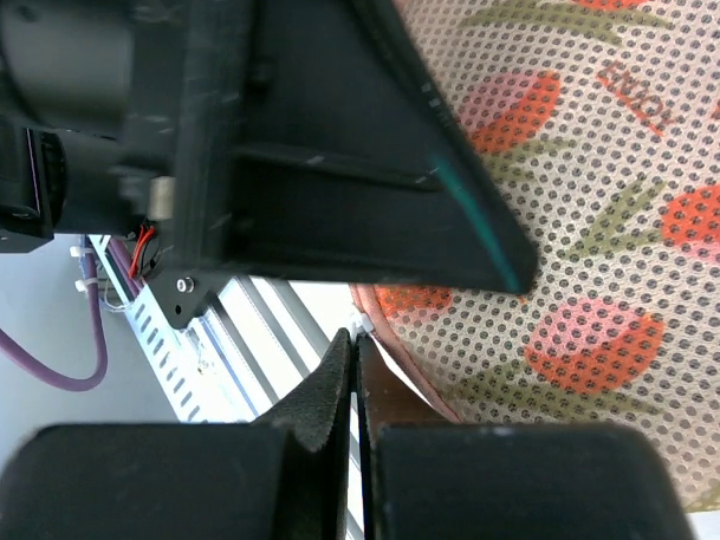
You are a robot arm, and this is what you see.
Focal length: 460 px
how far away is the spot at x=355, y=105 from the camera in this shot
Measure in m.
About 0.101 m.
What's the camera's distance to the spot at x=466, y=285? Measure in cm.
Its depth is about 11.5 cm.
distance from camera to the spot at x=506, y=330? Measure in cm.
About 14.5 cm.
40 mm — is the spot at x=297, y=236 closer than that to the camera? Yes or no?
no
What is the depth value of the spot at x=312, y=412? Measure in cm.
Maybe 8.3 cm.
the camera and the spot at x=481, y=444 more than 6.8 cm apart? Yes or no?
no
